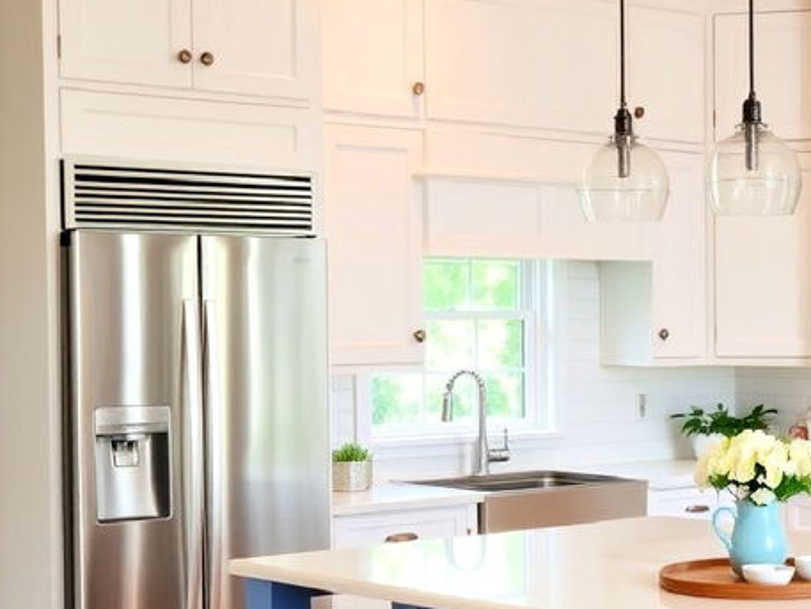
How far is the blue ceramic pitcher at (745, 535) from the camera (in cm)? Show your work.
Edges: (714, 532), (787, 533)
Real size ≈ 15.2 cm
Apparent size = sqrt((787 - 714)^2 + (533 - 532)^2) = 73 px
Focal length ≈ 1820 px
Depth = focal length * real size / apparent size = 1820 * 15.2 / 73 = 379.0 cm
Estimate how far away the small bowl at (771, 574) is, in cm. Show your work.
Edges: (741, 575), (794, 575)
Real size ≈ 10.9 cm
Apparent size = 794 - 741 = 53 px
Depth = focal length * real size / apparent size = 1820 * 10.9 / 53 = 374.3 cm
